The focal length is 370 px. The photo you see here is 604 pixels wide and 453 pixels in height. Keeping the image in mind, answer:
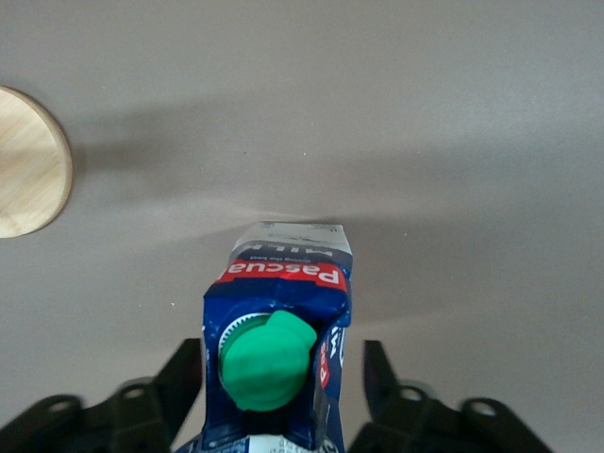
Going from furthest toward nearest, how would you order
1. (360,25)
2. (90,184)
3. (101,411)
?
1. (90,184)
2. (360,25)
3. (101,411)

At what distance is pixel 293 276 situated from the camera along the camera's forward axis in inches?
5.46

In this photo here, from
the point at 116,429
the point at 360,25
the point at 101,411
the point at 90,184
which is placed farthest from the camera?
the point at 90,184

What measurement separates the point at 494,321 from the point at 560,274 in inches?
2.73

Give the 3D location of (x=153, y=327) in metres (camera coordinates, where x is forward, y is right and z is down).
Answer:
(0.323, -0.135, 0.086)

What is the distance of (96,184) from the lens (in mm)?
302

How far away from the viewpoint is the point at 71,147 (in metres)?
0.298

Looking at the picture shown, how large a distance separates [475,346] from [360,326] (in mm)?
105

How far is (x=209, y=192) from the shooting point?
303 millimetres

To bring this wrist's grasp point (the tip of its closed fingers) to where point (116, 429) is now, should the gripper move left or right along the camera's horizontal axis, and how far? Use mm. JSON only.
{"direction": "left", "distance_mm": 36}

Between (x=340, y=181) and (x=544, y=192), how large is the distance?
6.73 inches

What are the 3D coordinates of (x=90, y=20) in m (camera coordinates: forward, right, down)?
(0.282, -0.167, -0.164)

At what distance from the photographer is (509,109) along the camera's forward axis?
0.959 feet

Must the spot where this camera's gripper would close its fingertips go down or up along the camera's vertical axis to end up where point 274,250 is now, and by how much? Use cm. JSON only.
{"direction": "up", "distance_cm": 5.3}

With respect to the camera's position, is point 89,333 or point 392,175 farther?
point 89,333

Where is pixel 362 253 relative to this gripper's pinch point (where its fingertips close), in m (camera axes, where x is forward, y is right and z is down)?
(0.148, 0.060, -0.043)

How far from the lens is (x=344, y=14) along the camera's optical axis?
0.281 meters

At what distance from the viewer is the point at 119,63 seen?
28.7 centimetres

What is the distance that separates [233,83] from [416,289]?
22.9cm

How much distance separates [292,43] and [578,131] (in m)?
0.242

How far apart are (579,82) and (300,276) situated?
0.299 m

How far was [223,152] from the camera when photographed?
298 mm

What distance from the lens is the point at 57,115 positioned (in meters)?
0.293

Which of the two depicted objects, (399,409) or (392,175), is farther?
(392,175)

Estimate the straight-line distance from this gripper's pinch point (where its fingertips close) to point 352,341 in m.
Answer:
0.173

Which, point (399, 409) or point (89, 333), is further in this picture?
point (89, 333)

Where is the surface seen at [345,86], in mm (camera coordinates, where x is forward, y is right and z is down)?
(290, 32, -115)
